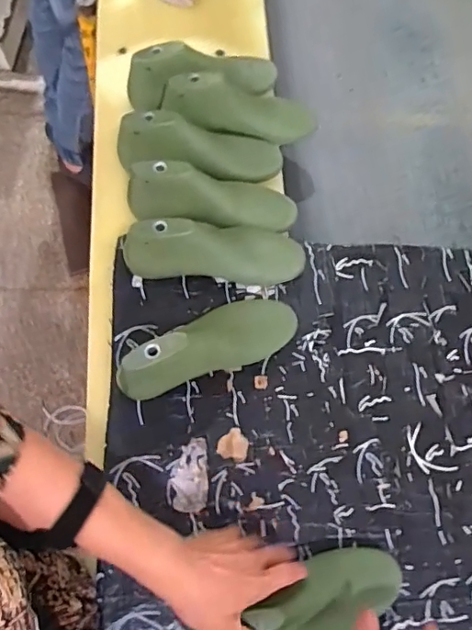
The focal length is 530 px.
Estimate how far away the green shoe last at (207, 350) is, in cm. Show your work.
Edge pixels: (116, 380), (295, 313)
True span ≈ 22.3 cm
Apparent span = √((295 - 116)² + (380 - 313)²) = 191 px
Distance = focal length × true span / apparent span = 530 × 22.3 / 191 = 61.9 cm
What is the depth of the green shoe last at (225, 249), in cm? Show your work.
Edge pixels: (121, 246), (305, 258)
True span ≈ 23.2 cm
Apparent span = √((305 - 121)² + (258 - 246)²) = 184 px
Distance = focal length × true span / apparent span = 530 × 23.2 / 184 = 66.8 cm
